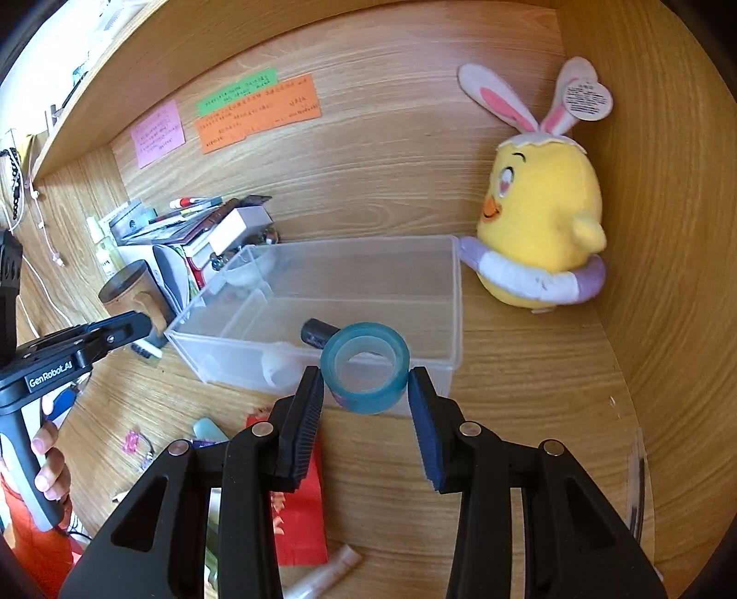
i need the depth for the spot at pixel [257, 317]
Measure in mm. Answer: 347 millimetres.
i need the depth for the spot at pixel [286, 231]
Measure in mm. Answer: 424 millimetres.
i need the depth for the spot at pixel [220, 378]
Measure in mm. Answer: 264 millimetres.
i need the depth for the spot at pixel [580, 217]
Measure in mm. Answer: 146 millimetres.
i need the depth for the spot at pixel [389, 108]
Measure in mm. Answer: 283 millimetres.
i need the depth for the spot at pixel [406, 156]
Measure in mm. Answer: 320 millimetres.
